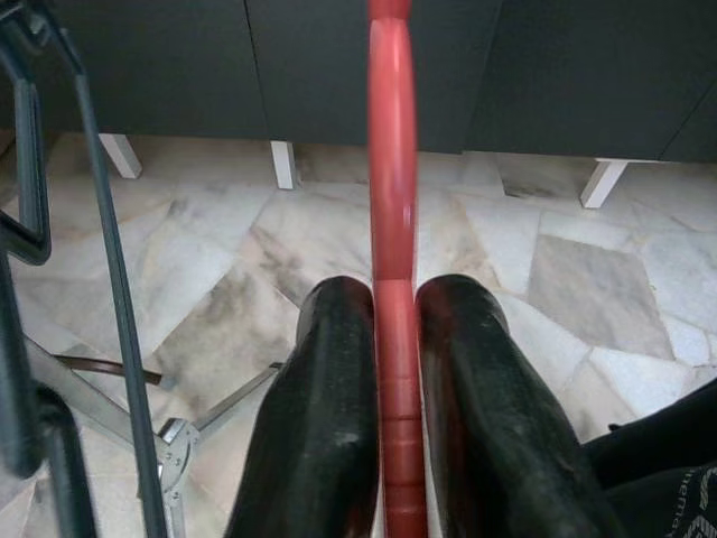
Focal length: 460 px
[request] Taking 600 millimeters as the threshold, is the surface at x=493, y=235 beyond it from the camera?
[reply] yes
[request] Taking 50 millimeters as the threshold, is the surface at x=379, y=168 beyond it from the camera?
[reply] yes
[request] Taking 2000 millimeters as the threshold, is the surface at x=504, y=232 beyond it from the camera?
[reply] no
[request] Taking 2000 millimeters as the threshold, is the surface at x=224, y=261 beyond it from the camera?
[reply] no
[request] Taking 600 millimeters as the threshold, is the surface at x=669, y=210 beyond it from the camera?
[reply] yes
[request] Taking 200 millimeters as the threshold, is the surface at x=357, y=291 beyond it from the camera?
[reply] no
